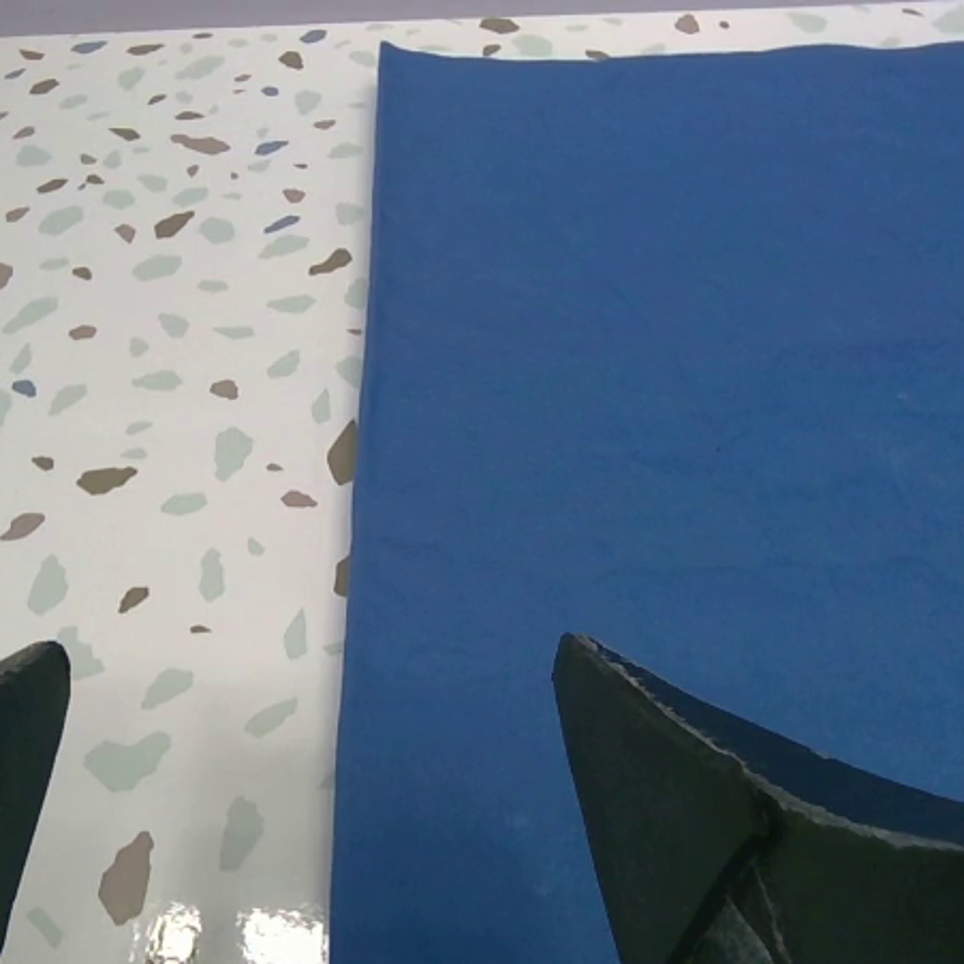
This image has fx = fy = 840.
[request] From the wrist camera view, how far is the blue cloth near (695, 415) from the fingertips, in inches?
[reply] 6.8
